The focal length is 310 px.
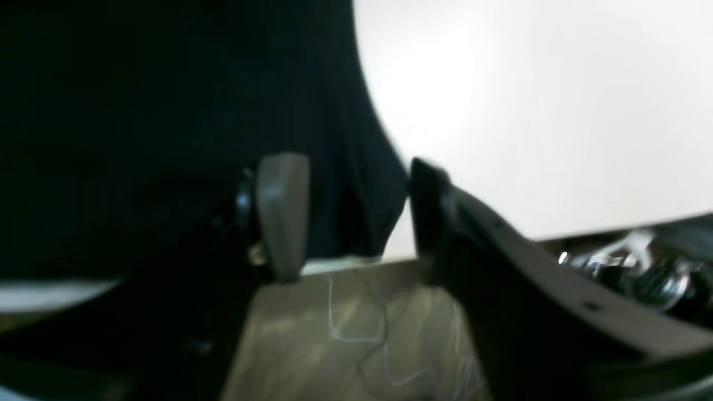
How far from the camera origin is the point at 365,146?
14.8cm

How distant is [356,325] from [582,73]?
1.055 metres

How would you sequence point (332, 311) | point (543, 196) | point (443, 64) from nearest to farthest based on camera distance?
1. point (443, 64)
2. point (543, 196)
3. point (332, 311)

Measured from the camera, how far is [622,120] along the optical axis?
22.7cm

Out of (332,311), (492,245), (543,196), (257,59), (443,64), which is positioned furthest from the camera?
(332,311)

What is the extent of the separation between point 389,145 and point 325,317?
3.268ft

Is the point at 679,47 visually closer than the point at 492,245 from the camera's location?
No

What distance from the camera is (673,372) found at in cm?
4.0

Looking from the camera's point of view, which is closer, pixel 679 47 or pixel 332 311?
pixel 679 47

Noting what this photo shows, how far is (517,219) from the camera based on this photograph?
0.707 feet

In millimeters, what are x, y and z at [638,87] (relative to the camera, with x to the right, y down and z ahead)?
(210, -85, 225)

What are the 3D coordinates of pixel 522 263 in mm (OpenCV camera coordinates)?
(35, 13, 64)

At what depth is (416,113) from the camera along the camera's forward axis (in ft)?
0.559

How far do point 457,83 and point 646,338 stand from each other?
0.515 feet

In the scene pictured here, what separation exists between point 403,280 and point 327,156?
1.043 meters

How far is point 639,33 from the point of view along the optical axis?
212 mm

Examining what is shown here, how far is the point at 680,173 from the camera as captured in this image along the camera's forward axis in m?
0.270

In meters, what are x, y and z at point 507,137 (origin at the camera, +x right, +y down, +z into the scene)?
(0.096, -0.041, 0.195)

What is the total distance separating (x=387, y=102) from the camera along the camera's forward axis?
16.2cm

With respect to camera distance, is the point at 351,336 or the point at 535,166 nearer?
the point at 535,166

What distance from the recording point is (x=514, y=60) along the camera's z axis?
0.599 ft

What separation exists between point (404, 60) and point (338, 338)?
1.088m

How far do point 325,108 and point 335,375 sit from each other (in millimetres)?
1196
